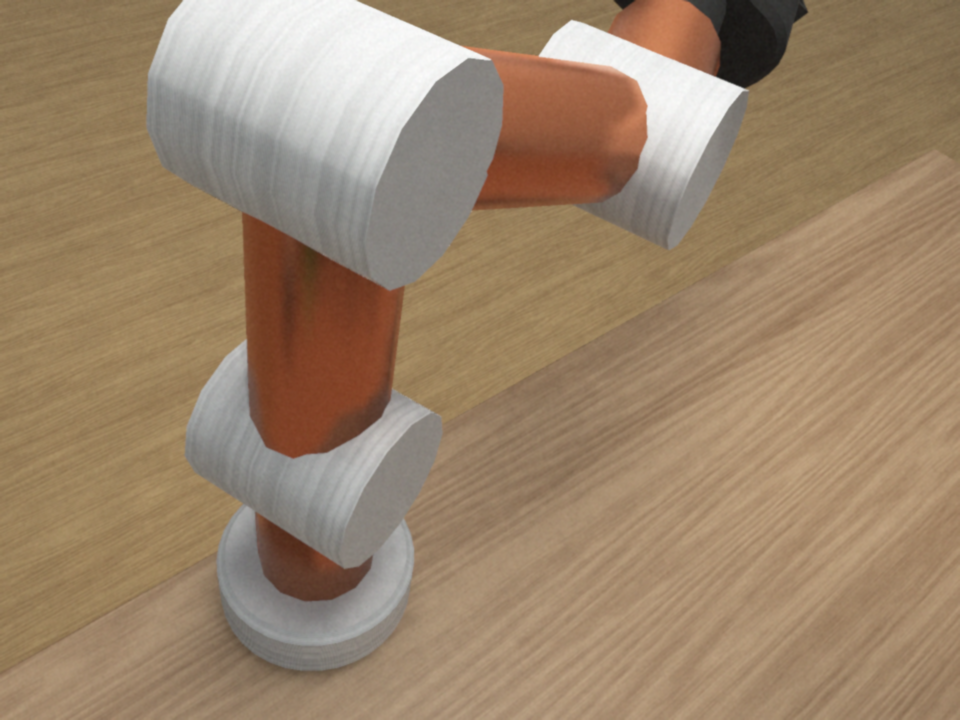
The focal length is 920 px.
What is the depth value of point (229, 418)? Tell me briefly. The photo places point (229, 418) at a depth of 36.2 cm.
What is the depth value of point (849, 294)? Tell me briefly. The photo places point (849, 294) at a depth of 69.6 cm.
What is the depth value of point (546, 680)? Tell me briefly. The photo places point (546, 680) at a depth of 45.9 cm.
